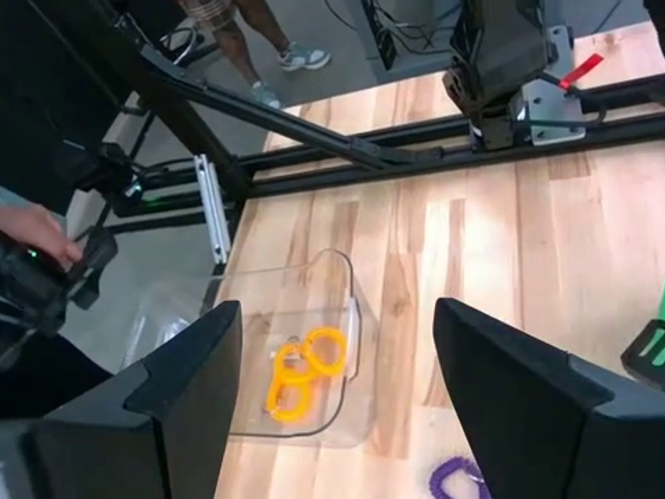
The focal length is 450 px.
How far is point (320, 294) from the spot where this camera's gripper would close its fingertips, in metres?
0.431

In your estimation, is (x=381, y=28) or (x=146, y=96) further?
(x=381, y=28)

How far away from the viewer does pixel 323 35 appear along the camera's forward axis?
2419 millimetres

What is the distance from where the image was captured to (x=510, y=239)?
48.1 centimetres

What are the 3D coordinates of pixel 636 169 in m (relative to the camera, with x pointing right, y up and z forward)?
(0.305, 0.080, 0.467)

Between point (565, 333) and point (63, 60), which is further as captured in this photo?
point (63, 60)

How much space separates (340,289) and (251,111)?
9.20 inches

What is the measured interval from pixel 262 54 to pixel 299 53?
1.049 ft

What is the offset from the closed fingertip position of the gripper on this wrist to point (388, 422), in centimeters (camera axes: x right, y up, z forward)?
(4.9, -14.5, 32.0)

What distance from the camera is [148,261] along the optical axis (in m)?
2.085

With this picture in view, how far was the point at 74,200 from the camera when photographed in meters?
2.577

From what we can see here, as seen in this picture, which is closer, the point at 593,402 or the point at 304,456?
the point at 593,402

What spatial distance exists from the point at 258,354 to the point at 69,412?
486 millimetres

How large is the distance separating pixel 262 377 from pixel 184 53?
2.766m

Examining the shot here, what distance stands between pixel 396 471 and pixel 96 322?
197.8cm

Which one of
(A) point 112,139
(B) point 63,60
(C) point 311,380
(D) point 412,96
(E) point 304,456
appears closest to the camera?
(E) point 304,456

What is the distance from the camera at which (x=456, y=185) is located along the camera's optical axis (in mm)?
545

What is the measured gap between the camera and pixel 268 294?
1.869 ft

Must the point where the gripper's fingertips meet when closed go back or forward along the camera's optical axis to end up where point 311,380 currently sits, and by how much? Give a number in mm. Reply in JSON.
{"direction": "forward", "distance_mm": 371}

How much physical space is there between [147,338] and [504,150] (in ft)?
1.488

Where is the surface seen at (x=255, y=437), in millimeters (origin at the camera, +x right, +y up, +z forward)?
(-82, -199, 474)

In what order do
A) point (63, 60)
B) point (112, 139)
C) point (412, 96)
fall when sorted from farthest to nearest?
point (112, 139) → point (63, 60) → point (412, 96)

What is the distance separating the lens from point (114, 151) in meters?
0.702

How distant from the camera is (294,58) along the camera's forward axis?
7.747 feet

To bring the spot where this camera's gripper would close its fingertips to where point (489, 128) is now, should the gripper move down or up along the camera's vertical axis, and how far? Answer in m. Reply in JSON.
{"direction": "up", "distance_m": 0.150}

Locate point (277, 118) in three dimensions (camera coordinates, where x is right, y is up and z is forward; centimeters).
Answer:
(-6.6, 15.7, 53.5)

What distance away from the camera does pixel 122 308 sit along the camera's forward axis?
198.5 cm
